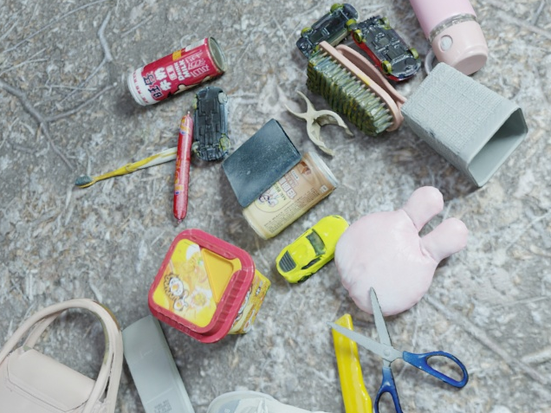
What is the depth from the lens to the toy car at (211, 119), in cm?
107.7
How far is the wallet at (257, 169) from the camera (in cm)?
101.4
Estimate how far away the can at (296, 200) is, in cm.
99.5
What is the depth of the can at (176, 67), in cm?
110.5
